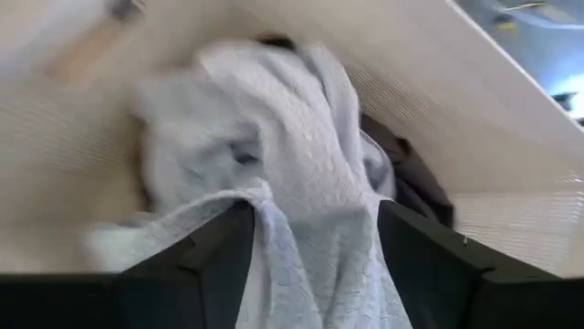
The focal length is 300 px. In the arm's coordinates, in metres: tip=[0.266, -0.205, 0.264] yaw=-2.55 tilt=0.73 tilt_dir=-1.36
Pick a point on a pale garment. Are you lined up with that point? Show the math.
Pale garment: pixel (301, 183)
Going straight down, the gripper lands at: (296, 222)
Gap right in the picture ≈ 0.002 m
Gap up in the picture ≈ 0.018 m
Picture right, in the arm's axes = (cos(yaw), sin(yaw)) = (cos(-2.55), sin(-2.55)) = (-0.830, -0.558)
Picture up, in the arm's axes = (-sin(yaw), cos(yaw)) = (0.558, -0.830)
Move = gap right · picture right + gap up · picture up = 0.002 · (-0.830, -0.558) + 0.018 · (0.558, -0.830) = (0.008, -0.016) m
New position = tip + move = (0.266, -0.205) + (0.008, -0.016) = (0.274, -0.221) m
Distance to move = √(0.008² + (-0.016)²) = 0.018 m
Lined up (within 0.02 m)? 0.018 < 0.02, so yes
